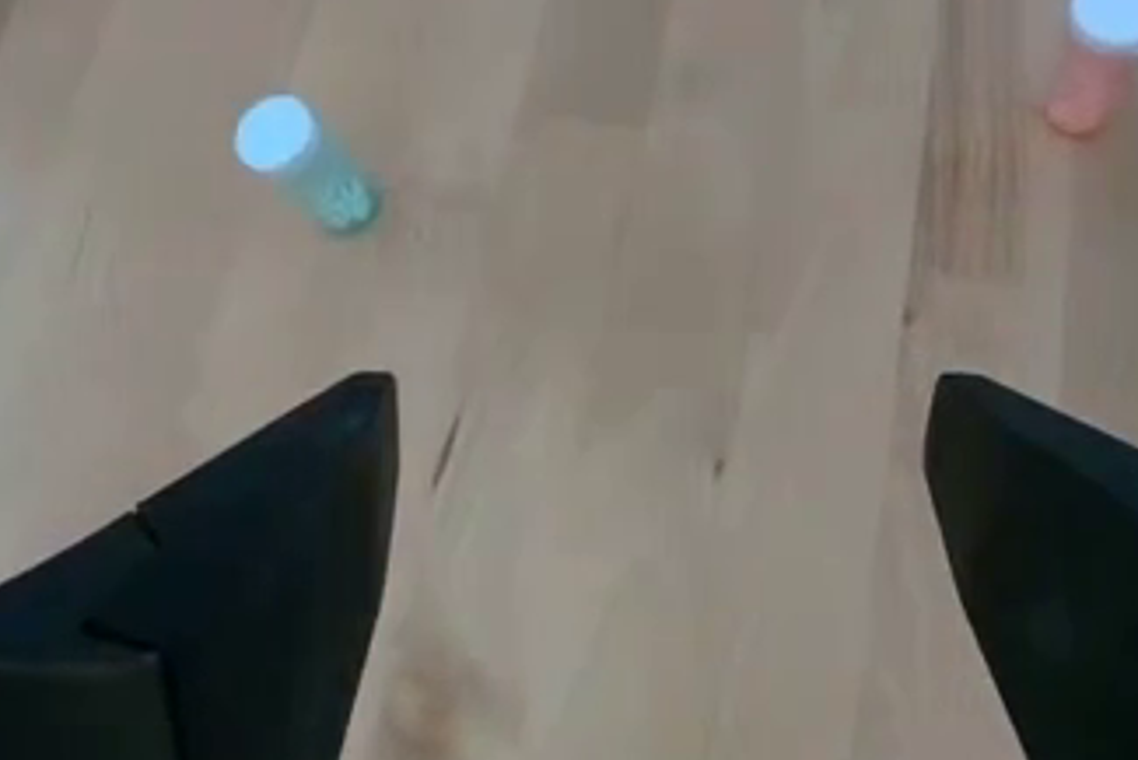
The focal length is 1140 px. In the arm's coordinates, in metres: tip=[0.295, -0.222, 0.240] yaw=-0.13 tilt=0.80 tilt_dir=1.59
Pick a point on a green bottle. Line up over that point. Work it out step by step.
Green bottle: pixel (295, 159)
Spot straight below the gripper: (724, 667)
Error right in the picture ≈ -0.122 m
Error up in the picture ≈ 0.146 m
Picture right, in the arm's axes = (cos(yaw), sin(yaw)) = (cos(-0.13), sin(-0.13)) = (0.992, -0.130)
Picture up, in the arm's axes = (-sin(yaw), cos(yaw)) = (0.130, 0.992)
Move = error right × picture right + error up × picture up = -0.122 × (0.992, -0.130) + 0.146 × (0.130, 0.992) = (-0.102, 0.161) m
New position = tip + move = (0.295, -0.222) + (-0.102, 0.161) = (0.193, -0.061) m
Distance to move = √((-0.102)² + 0.161²) = 0.191 m
Lined up before moving (within 0.02 m)? 0.191 ≥ 0.02, so no
